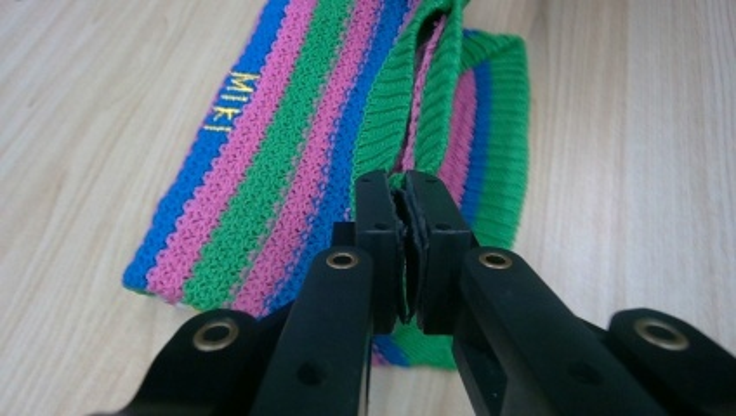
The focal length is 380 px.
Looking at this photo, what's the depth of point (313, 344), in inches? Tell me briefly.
Depth: 2.1 in.
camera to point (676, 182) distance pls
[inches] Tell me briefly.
Estimated at 5.6 in.
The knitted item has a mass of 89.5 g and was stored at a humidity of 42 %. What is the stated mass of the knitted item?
The stated mass of the knitted item is 89.5 g.
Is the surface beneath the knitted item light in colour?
Yes, it is light.
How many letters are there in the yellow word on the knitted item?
There are four letters in the yellow word.
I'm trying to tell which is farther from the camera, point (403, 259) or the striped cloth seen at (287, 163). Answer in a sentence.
The more distant is the striped cloth seen at (287, 163).
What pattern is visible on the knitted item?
Blue, pink and green stripes
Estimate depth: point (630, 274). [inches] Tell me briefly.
About 5.2 in from the camera.
